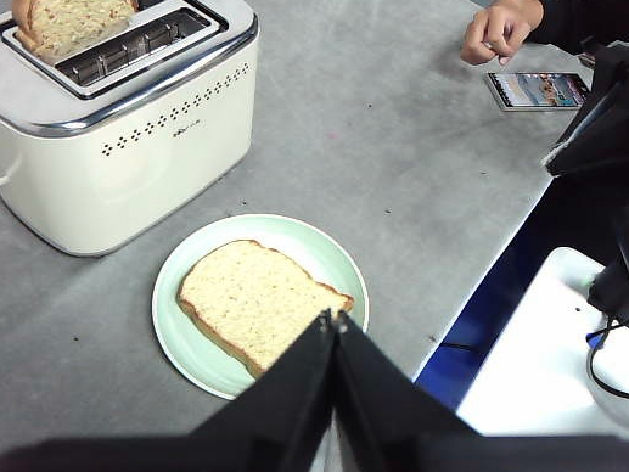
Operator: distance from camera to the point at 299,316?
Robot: 513 mm.
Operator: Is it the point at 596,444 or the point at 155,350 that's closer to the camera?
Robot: The point at 596,444.
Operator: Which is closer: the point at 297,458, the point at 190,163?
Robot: The point at 297,458.
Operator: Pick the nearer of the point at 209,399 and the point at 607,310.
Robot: The point at 209,399.
